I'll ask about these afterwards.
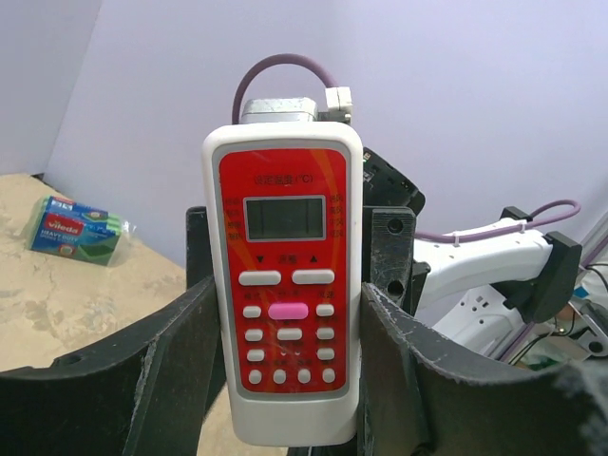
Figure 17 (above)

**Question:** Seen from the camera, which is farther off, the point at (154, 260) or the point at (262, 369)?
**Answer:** The point at (154, 260)

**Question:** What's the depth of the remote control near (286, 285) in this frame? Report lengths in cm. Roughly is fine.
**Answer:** Approximately 13 cm

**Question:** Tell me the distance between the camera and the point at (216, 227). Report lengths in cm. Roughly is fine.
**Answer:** Approximately 12 cm

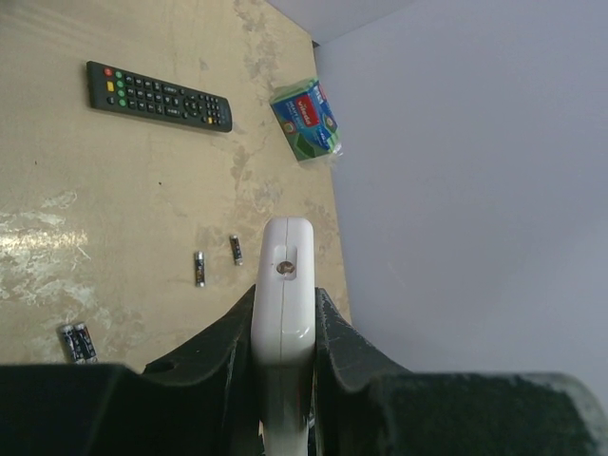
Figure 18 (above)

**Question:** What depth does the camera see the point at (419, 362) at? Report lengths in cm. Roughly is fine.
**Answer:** Approximately 76 cm

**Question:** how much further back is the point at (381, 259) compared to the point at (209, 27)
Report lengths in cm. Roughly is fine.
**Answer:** Approximately 26 cm

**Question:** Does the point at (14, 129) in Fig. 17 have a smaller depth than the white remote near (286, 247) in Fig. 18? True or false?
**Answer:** False

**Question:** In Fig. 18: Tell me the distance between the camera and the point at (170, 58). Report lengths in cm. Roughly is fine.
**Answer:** Approximately 46 cm

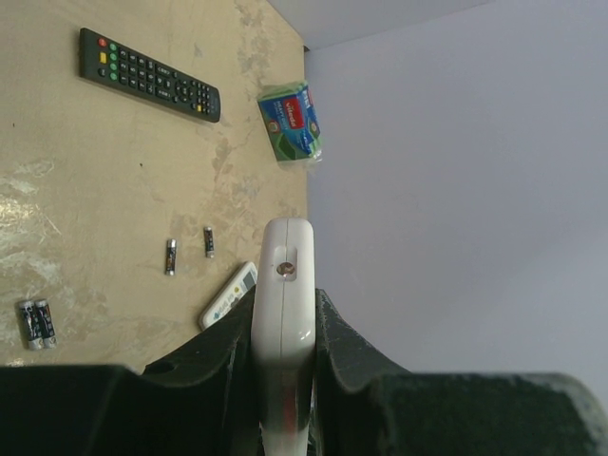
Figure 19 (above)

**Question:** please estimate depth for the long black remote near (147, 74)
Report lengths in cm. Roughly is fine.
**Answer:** Approximately 40 cm

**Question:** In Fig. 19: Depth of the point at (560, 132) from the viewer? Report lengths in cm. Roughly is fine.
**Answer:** Approximately 65 cm

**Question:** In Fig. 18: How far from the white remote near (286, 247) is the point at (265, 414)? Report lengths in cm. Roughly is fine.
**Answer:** Approximately 5 cm

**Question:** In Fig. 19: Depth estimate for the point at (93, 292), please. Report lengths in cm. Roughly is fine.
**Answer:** Approximately 36 cm

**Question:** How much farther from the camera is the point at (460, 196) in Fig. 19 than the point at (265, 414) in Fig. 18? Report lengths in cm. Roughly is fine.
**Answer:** 61 cm

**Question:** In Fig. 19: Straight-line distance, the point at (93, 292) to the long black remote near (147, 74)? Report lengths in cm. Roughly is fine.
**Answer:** Approximately 24 cm

